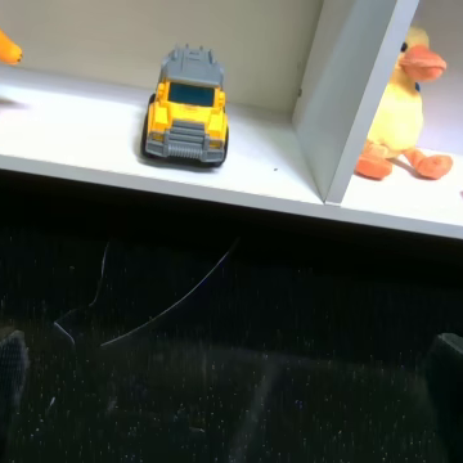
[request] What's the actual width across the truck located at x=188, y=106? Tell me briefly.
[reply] The truck located at x=188, y=106 has a width of 5.9 cm.
